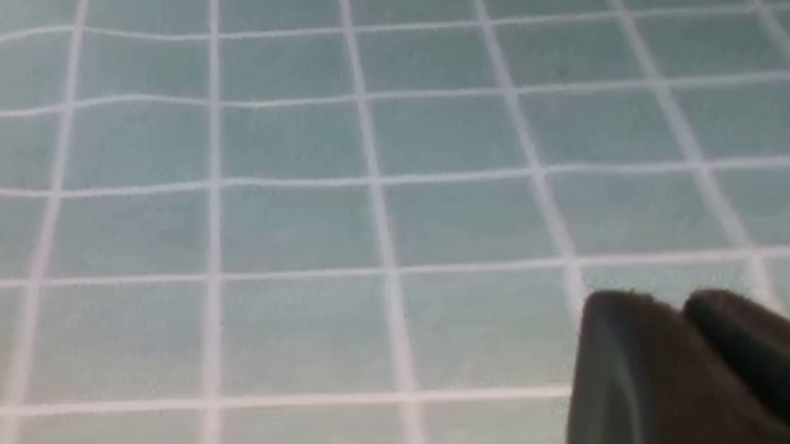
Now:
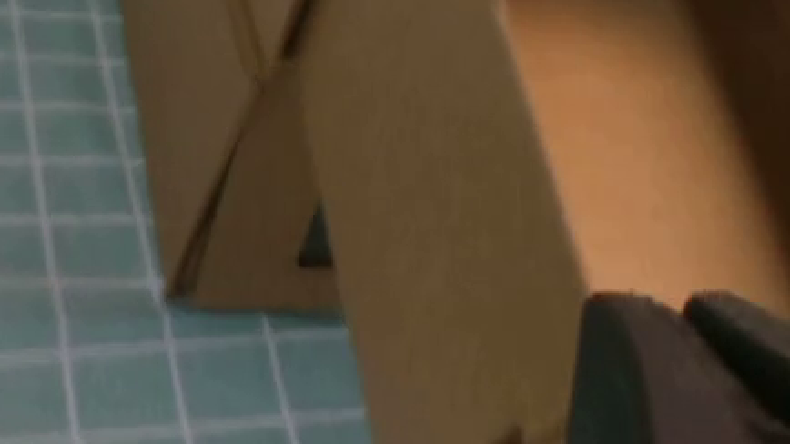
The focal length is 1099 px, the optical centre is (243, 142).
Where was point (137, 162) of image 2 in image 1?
out of view
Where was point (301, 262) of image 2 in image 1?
out of view
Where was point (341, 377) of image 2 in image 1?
out of view
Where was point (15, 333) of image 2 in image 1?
out of view
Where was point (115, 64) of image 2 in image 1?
out of view
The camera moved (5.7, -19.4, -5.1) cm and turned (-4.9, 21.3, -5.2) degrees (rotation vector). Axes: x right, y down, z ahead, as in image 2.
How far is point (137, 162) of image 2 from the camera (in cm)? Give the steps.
Same point in image 1: out of view, so can't triangulate
Estimated depth ≈ 57.2 cm
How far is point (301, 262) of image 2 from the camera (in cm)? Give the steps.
Same point in image 1: out of view, so can't triangulate
Estimated depth ≈ 50.3 cm
